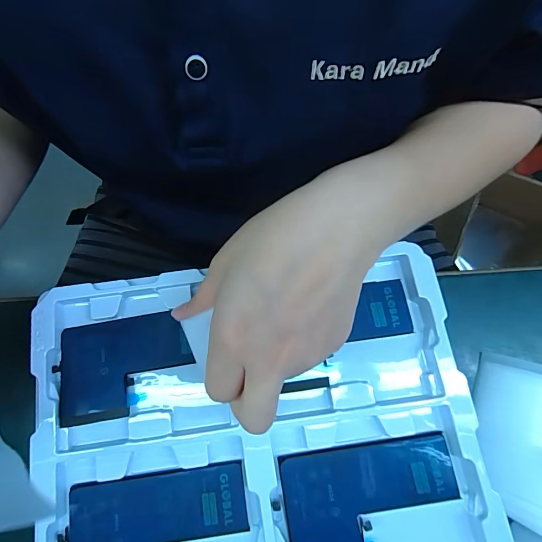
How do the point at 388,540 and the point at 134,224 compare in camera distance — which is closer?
the point at 388,540

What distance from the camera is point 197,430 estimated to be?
0.218 m

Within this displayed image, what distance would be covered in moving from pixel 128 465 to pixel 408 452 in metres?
0.179

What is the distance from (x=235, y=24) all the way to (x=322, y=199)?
94 mm

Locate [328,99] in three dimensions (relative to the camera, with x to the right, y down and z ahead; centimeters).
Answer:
(3.0, -9.5, 19.8)

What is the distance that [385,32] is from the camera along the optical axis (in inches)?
6.80

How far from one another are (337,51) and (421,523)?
272 millimetres

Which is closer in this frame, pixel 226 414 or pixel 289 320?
pixel 289 320

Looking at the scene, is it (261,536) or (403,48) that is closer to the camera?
(403,48)

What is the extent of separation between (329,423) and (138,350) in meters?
0.136

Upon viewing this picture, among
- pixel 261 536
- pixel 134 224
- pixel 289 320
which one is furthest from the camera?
pixel 134 224

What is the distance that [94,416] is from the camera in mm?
213

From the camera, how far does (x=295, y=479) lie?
219 millimetres

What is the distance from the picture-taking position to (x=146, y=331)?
23.0cm

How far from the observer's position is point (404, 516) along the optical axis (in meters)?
0.219

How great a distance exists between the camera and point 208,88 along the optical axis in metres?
0.187

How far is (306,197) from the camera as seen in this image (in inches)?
7.05

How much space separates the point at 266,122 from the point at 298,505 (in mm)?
234

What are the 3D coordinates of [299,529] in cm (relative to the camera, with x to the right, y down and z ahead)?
(1.5, 15.8, 21.2)

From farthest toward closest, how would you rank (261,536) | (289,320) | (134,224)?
(134,224), (261,536), (289,320)

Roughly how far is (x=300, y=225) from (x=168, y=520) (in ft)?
0.642

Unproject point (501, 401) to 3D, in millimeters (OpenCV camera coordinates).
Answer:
(171, 98, 281)

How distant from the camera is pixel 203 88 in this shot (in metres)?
0.187
